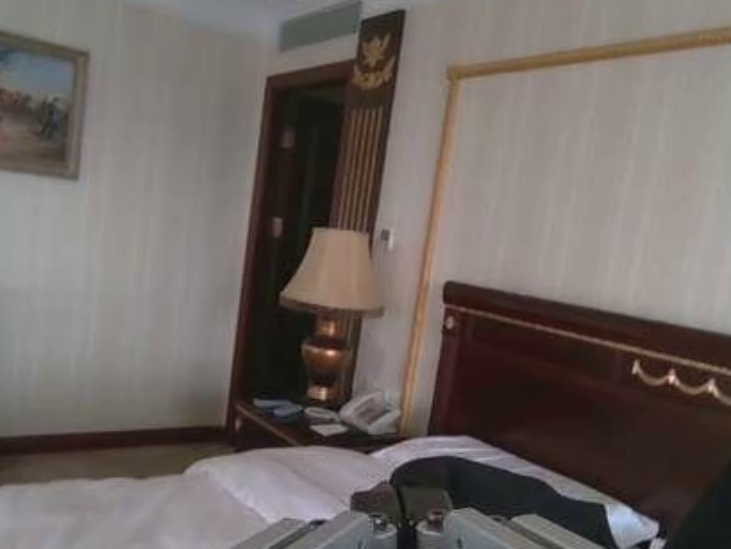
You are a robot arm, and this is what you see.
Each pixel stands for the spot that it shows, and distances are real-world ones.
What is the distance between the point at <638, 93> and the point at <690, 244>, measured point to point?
About 0.49 m.
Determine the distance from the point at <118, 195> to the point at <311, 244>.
Roughly 1.30 m in a straight line.
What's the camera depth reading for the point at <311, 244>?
I'd say 2.87 m.
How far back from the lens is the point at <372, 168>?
Approximately 3.12 m.
